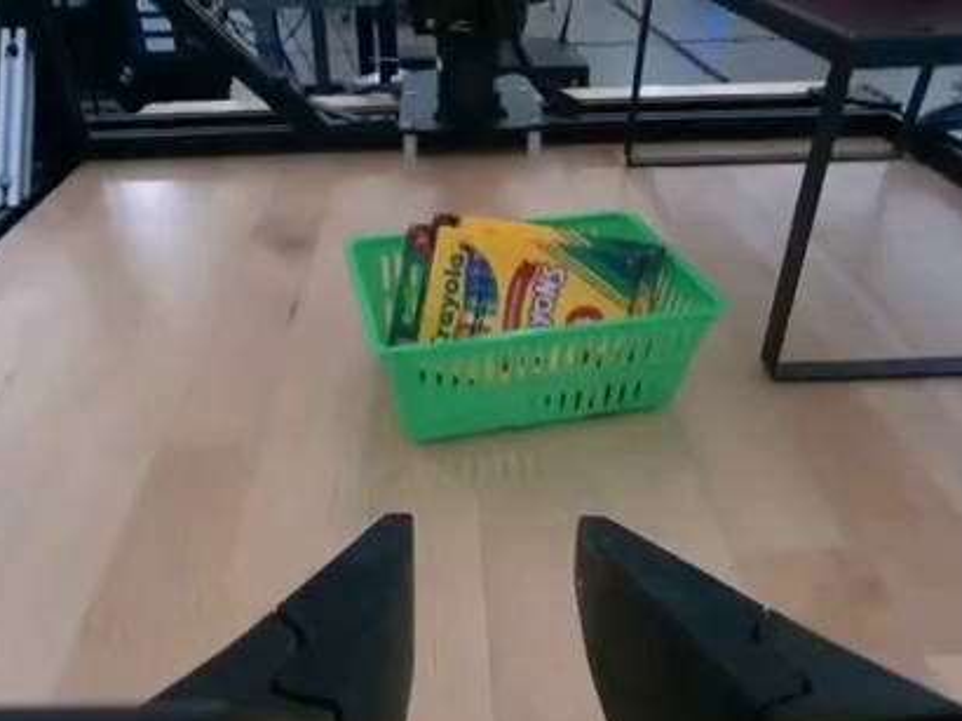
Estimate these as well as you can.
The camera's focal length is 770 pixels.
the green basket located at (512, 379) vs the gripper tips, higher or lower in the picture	higher
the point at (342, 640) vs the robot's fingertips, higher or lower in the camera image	lower
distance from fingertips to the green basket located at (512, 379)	22.1cm
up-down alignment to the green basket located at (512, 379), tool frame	down by 4.2cm
